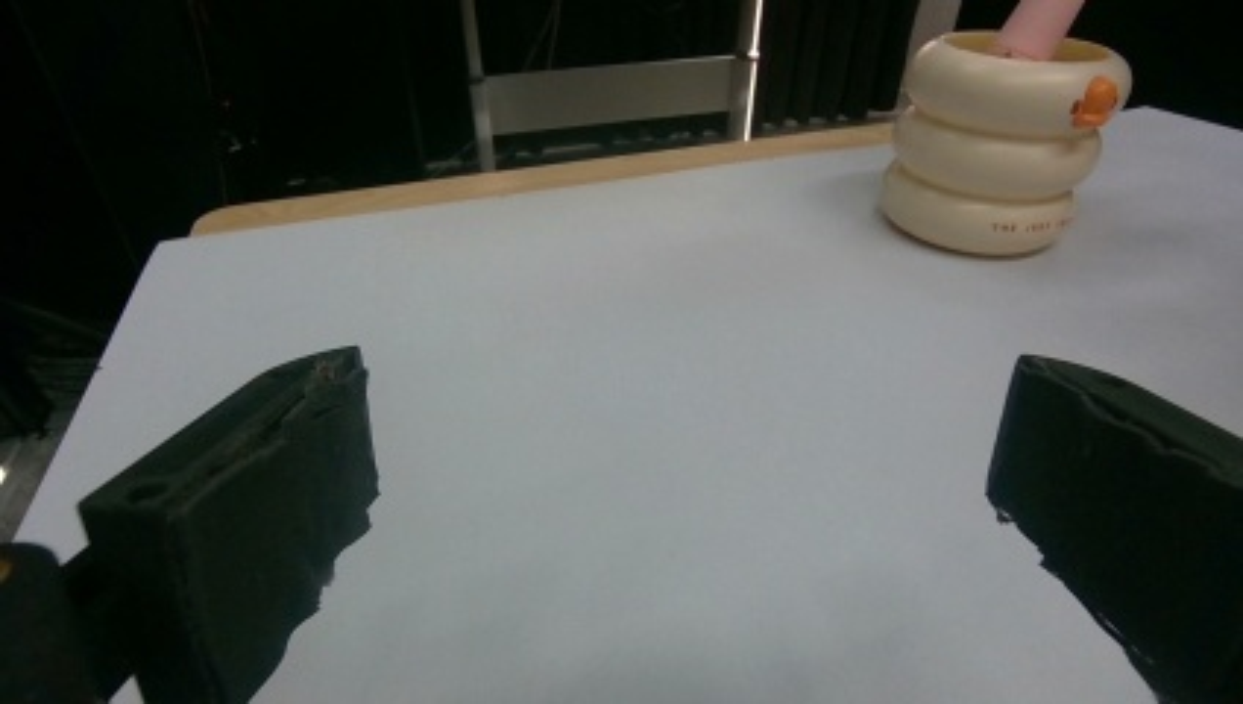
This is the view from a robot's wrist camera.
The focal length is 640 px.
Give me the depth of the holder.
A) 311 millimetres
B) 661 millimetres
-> A
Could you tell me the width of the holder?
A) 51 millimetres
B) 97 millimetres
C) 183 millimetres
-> B
